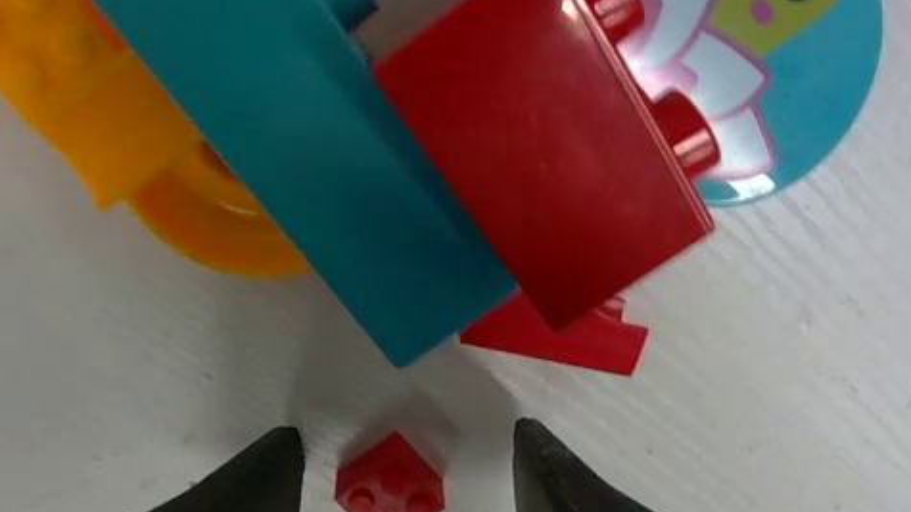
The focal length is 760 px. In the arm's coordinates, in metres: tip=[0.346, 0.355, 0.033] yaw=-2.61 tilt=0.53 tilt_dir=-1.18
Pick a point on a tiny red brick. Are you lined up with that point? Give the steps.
Tiny red brick: at (390, 489)
Spot straight below the gripper: (406, 433)
Error right in the image ≈ -0.003 m
Error up in the image ≈ -0.010 m
Image right, in the arm's axes = (cos(yaw), sin(yaw)) = (cos(-2.61), sin(-2.61)) = (-0.862, -0.507)
Image up, in the arm's axes = (-sin(yaw), cos(yaw)) = (0.507, -0.862)
Move = error right × image right + error up × image up = -0.003 × (-0.862, -0.507) + (-0.010) × (0.507, -0.862) = (-0.002, 0.010) m
Target = tip + move = (0.346, 0.355) + (-0.002, 0.010) = (0.344, 0.365) m
Distance to move = √((-0.002)² + 0.010²) = 0.010 m
Lined up (within 0.02 m)? 0.010 < 0.02, so yes
